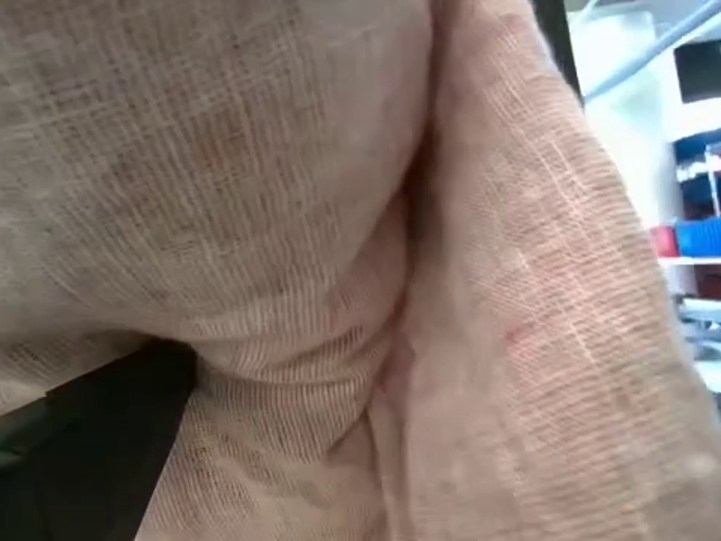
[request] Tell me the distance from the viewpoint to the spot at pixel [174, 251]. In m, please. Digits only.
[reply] 0.070
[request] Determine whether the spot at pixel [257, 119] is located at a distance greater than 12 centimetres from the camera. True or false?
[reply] False.
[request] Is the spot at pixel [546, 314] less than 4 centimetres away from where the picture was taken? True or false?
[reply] False.
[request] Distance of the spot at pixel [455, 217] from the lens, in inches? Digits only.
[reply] 3.2
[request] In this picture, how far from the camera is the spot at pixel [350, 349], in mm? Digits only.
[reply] 89
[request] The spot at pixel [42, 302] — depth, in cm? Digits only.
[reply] 7.3
